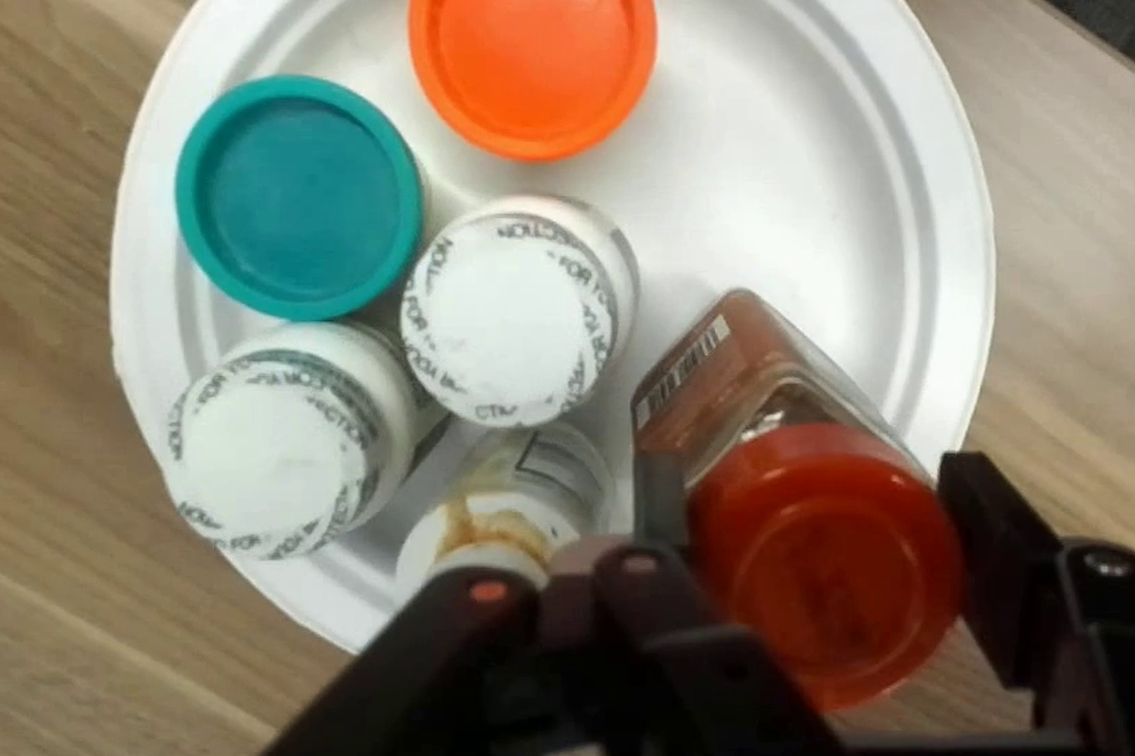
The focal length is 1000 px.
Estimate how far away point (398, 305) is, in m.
0.23
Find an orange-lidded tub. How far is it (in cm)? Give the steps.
Location: (534, 27)
Endpoints: (406, 28), (657, 28)
Apparent span = 657 - 406 = 251 px
Actual span: about 4.9 cm
Depth = focal length * actual span / apparent span = 1000 * 4.9 / 251 = 19.5 cm
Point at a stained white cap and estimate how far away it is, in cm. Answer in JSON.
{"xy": [512, 500], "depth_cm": 20.2}
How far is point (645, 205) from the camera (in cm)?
26.0
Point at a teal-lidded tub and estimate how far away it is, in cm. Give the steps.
Location: (299, 198)
Endpoints: (176, 198), (423, 198)
Apparent span = 423 - 176 = 247 px
Actual span: about 5.1 cm
Depth = focal length * actual span / apparent span = 1000 * 5.1 / 247 = 20.6 cm
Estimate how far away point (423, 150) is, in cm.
25.8
